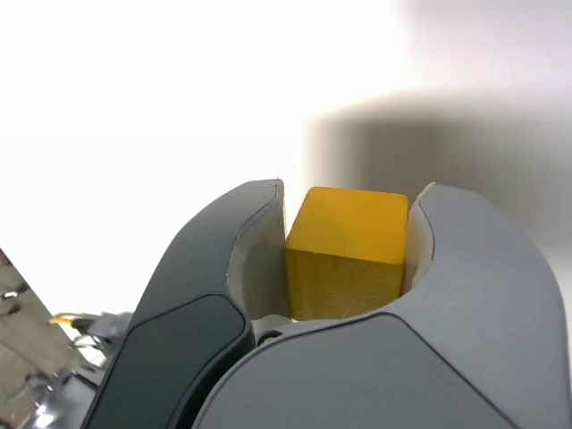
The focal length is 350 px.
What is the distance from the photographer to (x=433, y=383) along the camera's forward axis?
0.052 meters

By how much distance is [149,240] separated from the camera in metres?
0.325

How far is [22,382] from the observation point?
3212 mm

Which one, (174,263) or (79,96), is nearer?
(174,263)

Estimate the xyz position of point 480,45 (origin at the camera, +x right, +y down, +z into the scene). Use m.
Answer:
(0.095, -0.082, 0.166)

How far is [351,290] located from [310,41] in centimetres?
14.0

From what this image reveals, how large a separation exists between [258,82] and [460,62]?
109mm

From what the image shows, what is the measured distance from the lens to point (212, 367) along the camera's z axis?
63mm

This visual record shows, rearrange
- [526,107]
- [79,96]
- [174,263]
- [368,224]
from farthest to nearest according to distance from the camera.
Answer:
[79,96], [526,107], [368,224], [174,263]

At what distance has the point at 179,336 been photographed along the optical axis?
0.223 feet

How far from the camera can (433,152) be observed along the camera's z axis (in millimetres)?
203

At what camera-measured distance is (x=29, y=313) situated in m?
2.402

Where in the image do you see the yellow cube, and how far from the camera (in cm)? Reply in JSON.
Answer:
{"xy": [348, 253], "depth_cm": 10.7}

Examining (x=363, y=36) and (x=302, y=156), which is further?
(x=302, y=156)

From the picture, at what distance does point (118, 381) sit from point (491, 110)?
0.662ft

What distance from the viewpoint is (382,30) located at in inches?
6.87

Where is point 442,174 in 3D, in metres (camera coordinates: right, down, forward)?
(0.096, -0.024, 0.209)

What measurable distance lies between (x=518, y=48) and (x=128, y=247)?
0.335 m
